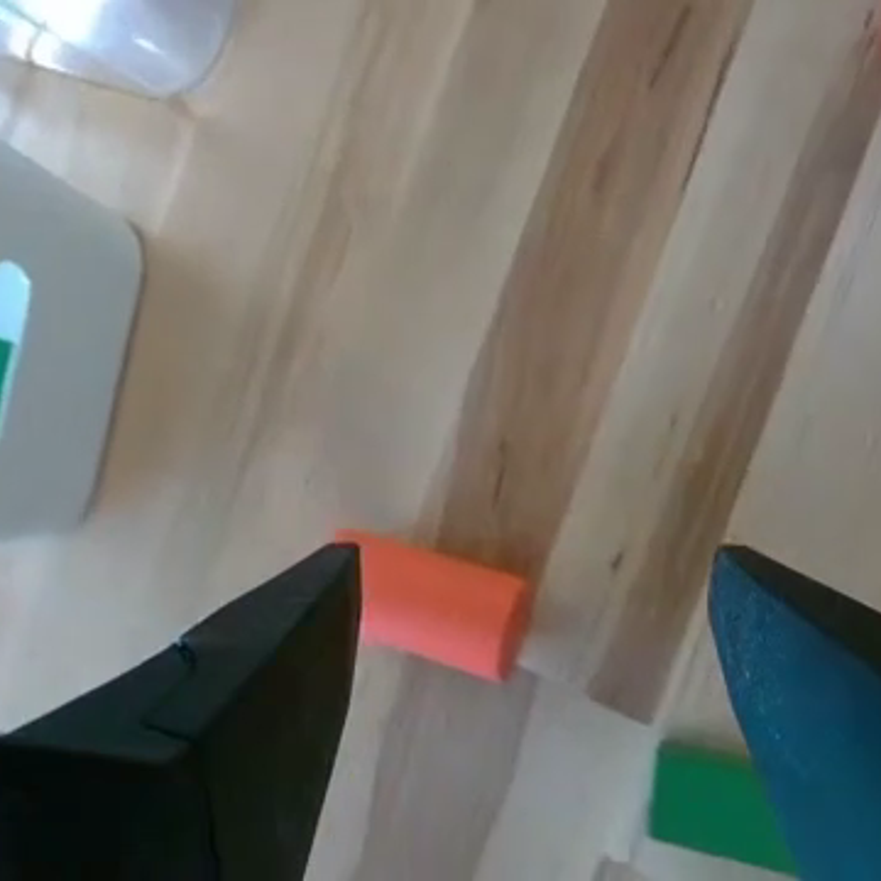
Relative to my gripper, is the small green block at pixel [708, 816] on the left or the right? right
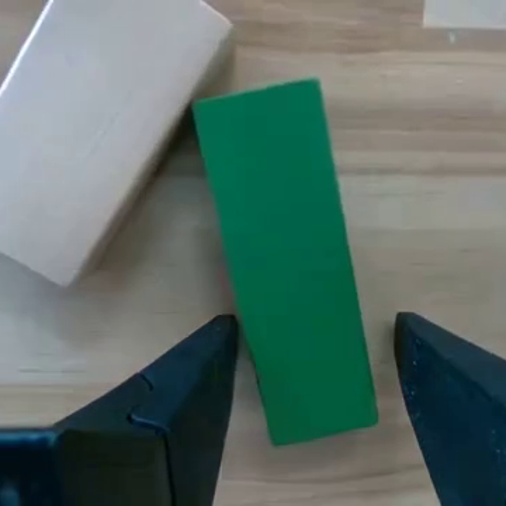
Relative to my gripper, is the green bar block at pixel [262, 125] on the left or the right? left
